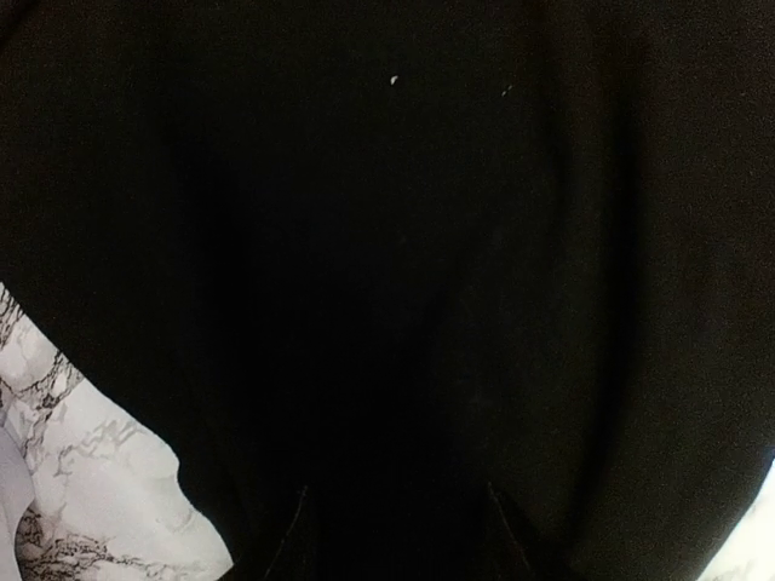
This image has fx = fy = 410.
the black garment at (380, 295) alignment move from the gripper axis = left: 0.005 meters, up: 0.044 meters
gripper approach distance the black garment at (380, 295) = 0.032 meters
